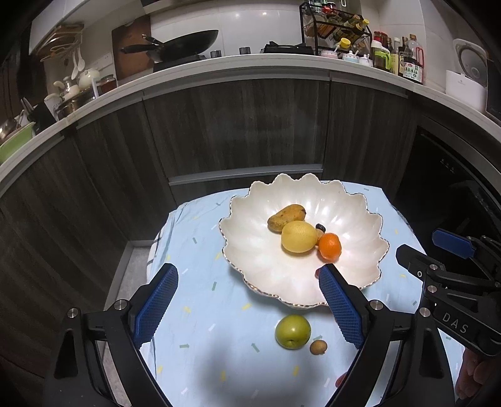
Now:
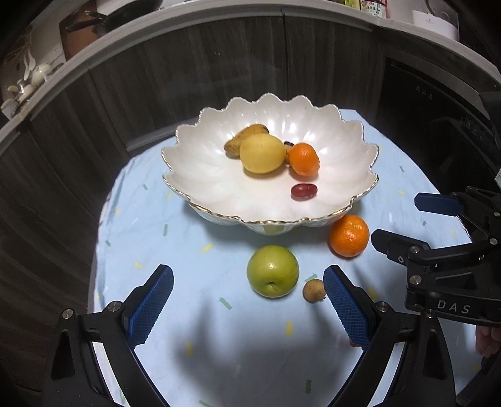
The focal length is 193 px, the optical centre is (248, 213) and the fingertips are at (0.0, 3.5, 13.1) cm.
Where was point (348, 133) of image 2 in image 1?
[370, 223]
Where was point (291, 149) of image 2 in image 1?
[321, 237]
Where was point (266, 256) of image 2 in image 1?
[290, 323]
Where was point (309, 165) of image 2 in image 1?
[333, 253]
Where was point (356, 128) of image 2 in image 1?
[377, 221]
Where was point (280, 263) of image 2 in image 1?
[299, 328]
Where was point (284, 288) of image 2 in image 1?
[299, 344]
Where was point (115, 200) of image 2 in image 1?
[166, 246]
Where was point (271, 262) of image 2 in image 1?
[293, 327]
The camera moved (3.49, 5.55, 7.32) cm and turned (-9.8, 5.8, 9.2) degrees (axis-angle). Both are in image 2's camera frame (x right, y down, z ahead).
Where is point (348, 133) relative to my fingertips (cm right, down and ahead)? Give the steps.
Match in image 1: (370, 223)
Lens distortion: too large to triangulate
Depth by eye ≈ 24.4 cm
Right of the camera ≈ 15.2 cm
Down from the camera ≈ -12.1 cm
From the fingertips = (right, down, depth) - fingertips = (15.2, -12.1, 24.4) - (0.0, 3.5, 13.1) = (15.2, -15.6, 11.3) cm
Between the fingers? no
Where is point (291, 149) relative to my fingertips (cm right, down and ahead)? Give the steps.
Match in image 1: (321, 237)
Lens distortion: too large to triangulate
Depth by eye ≈ 24.0 cm
Right of the camera ≈ 5.7 cm
Down from the camera ≈ -8.4 cm
From the fingertips = (right, down, depth) - fingertips = (5.7, -8.4, 24.0) - (0.0, 3.5, 13.1) = (5.7, -11.9, 10.9) cm
Between the fingers? no
